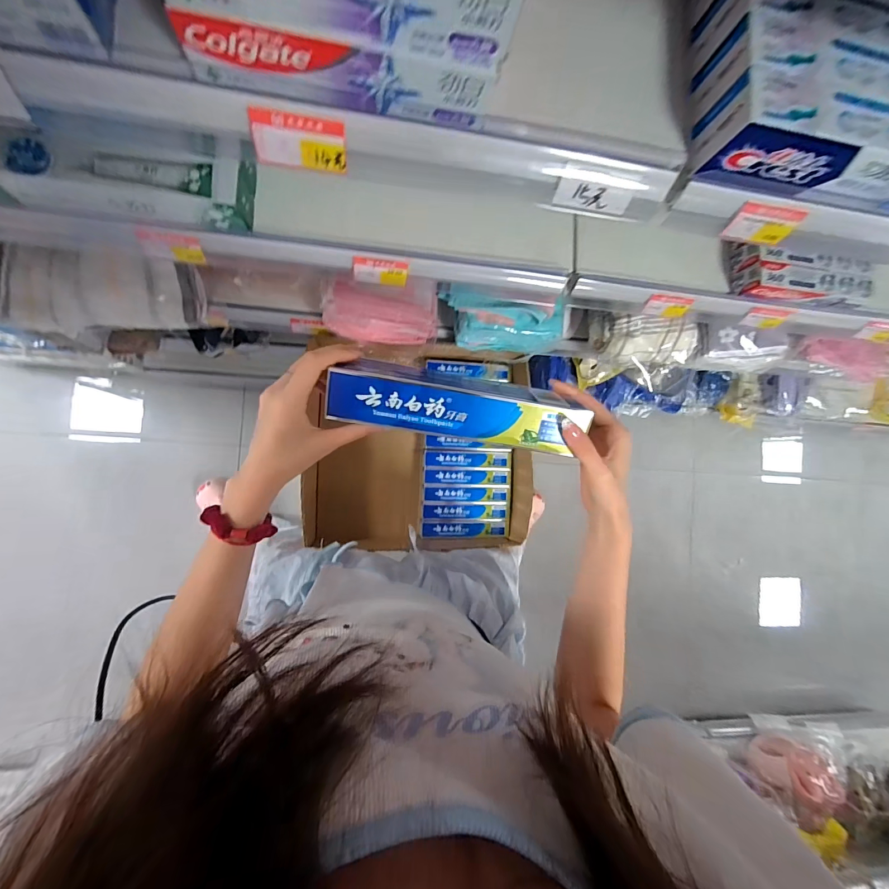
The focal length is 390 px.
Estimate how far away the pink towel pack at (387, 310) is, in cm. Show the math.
Endpoints: (321, 310), (437, 312)
Real size: about 18.7 cm
Size in the image = sqrt((437 - 321)^2 + (312 - 310)^2) = 116 px
Depth = focal length * real size / size in the image = 390 * 18.7 / 116 = 62.9 cm
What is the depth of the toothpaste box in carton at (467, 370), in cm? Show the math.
Endpoints: (424, 363), (510, 374)
Real size: about 17.7 cm
Size in the image = sqrt((510 - 424)^2 + (374 - 363)^2) = 87 px
Depth = focal length * real size / size in the image = 390 * 17.7 / 87 = 79.3 cm
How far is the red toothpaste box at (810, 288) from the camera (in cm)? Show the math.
Endpoints: (731, 282), (872, 291)
Real size: about 20.2 cm
Size in the image = sqrt((872 - 731)^2 + (291 - 282)^2) = 141 px
Depth = focal length * real size / size in the image = 390 * 20.2 / 141 = 55.9 cm
